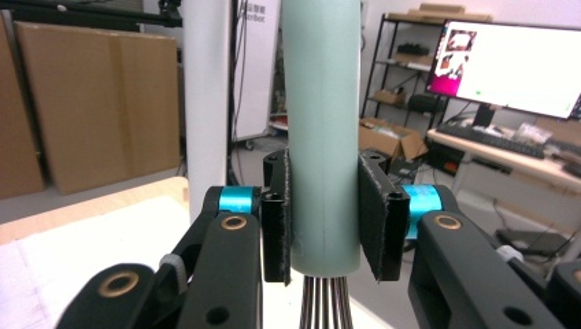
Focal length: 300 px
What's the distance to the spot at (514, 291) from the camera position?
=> Somewhere near 2.0in.
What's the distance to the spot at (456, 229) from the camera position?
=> Somewhere near 2.6in.
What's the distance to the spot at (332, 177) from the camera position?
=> Somewhere near 3.6in.
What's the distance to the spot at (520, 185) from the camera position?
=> Somewhere near 60.3in.
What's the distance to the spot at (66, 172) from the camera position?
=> Somewhere near 67.1in.
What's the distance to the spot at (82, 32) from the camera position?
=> Somewhere near 61.3in.
